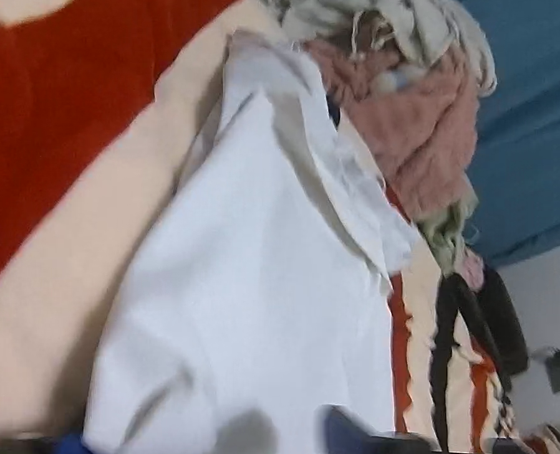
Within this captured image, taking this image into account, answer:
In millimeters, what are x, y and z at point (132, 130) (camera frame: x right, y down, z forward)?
(-73, -51, 225)

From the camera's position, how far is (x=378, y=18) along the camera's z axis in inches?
42.86

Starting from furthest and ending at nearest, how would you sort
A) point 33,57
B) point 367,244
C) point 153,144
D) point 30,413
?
point 367,244
point 153,144
point 33,57
point 30,413

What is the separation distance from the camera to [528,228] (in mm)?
2011

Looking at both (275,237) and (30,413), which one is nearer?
(30,413)

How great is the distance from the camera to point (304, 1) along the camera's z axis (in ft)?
3.735

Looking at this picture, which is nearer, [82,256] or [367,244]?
[82,256]

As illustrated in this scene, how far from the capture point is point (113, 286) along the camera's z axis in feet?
0.553

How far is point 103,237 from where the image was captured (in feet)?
0.577

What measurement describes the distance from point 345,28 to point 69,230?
112.3cm

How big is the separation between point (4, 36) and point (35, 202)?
84mm

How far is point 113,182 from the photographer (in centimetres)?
19.5

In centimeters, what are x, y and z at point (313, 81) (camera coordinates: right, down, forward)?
(3.0, -12.1, 37.3)

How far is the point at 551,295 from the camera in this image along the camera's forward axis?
1.872m

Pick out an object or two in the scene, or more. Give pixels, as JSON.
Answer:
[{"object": "white shirt", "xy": [244, 268]}]

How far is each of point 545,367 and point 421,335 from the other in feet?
4.848

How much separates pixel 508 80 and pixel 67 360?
6.109ft

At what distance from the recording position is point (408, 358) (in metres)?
0.503
